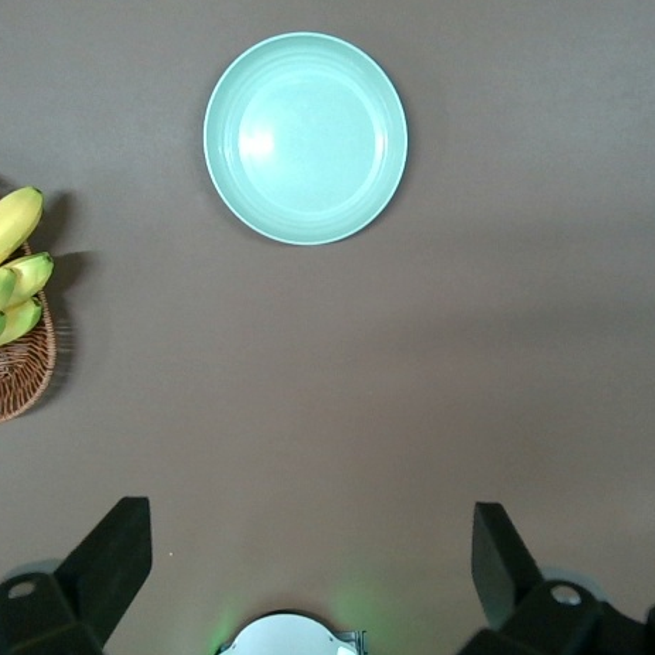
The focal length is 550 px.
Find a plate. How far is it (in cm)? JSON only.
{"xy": [306, 135], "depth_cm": 55.1}
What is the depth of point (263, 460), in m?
0.649
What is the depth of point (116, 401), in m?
0.623
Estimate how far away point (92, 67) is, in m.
0.532
